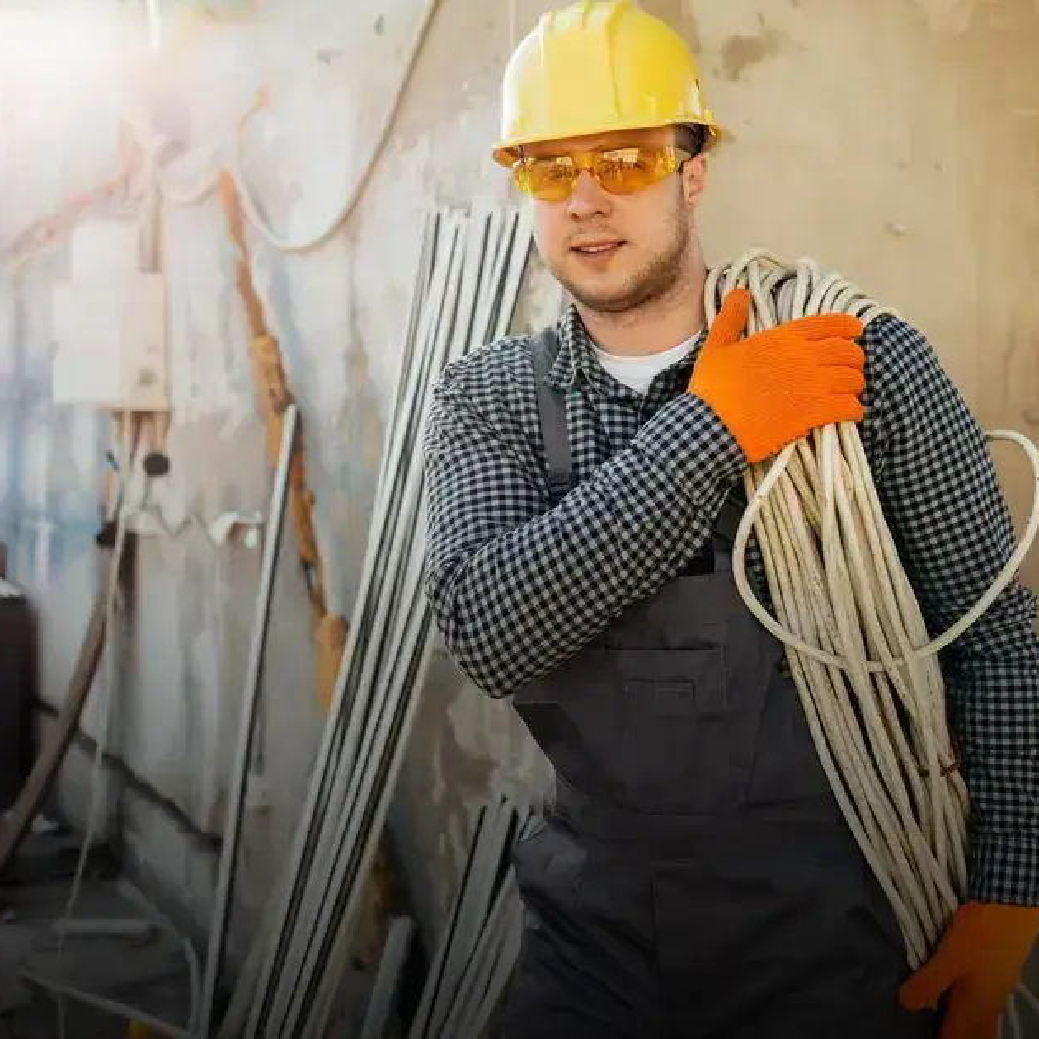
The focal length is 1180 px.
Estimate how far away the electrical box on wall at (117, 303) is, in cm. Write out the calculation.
Edges: (111, 219), (111, 409)
Actual size ≈ 31.6 cm
Size in pixels = 409 - 219 = 190 px
Depth = focal length · actual size / size in pixels = 1180 · 31.6 / 190 = 196.3 cm
